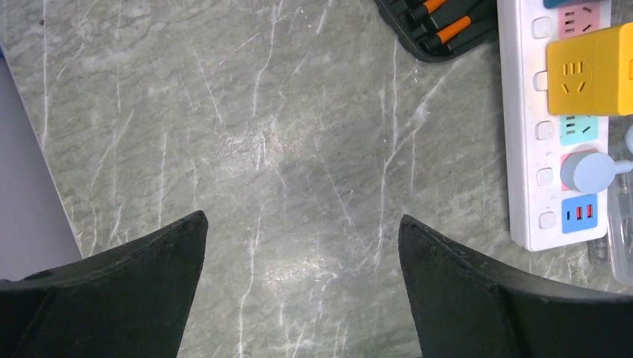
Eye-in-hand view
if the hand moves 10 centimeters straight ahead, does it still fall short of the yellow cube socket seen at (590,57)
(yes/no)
Yes.

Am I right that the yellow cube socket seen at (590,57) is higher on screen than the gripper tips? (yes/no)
Yes.

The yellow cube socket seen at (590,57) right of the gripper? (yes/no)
Yes.

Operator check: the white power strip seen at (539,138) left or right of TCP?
Right.

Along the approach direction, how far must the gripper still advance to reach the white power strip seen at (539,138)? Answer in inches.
5.0 inches.

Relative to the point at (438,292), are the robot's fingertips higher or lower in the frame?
Higher.

